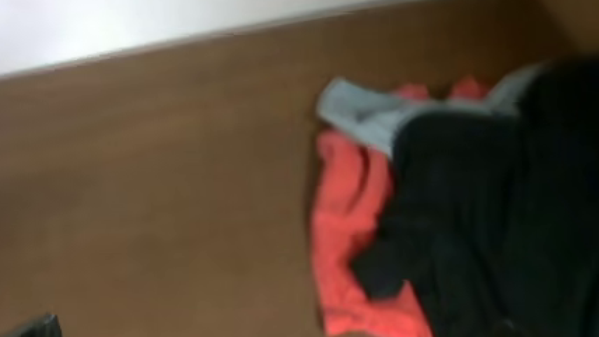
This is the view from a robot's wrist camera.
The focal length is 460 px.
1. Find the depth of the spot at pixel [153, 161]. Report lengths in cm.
50.1 cm
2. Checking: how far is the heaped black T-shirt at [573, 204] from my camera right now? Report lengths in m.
0.483 m
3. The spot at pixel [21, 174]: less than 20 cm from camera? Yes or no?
no
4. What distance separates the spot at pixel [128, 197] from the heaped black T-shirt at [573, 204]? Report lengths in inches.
18.4 in
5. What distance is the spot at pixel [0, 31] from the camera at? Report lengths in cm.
49.2 cm
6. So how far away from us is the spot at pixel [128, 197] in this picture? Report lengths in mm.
480 mm
